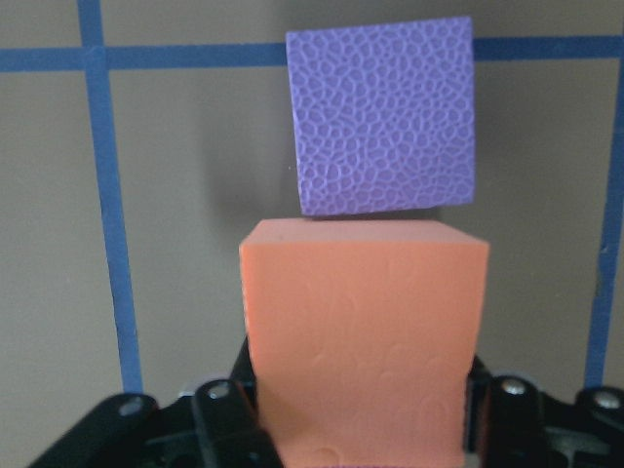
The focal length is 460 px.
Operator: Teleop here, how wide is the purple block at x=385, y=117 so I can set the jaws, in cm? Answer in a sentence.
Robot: The purple block at x=385, y=117 has a width of 5.8 centimetres.
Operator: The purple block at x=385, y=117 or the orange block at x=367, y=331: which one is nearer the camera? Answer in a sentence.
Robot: Between the purple block at x=385, y=117 and the orange block at x=367, y=331, the one that comes first in depth is the orange block.
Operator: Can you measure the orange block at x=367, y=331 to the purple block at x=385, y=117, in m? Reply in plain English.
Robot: Straight-line distance, the orange block at x=367, y=331 to the purple block at x=385, y=117: 0.068 metres.
